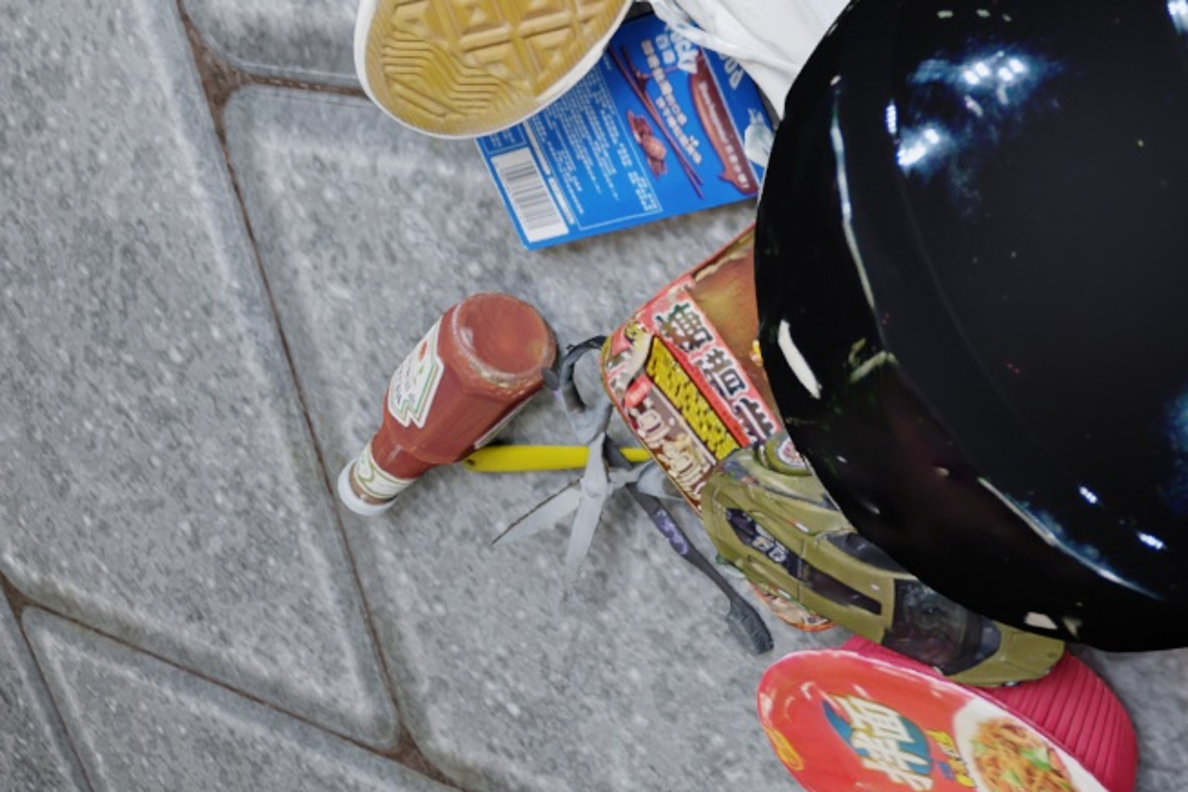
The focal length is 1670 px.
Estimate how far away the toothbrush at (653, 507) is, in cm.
83.8
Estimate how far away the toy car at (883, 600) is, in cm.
64.9
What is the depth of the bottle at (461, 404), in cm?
89.1
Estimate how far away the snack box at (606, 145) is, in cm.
73.5
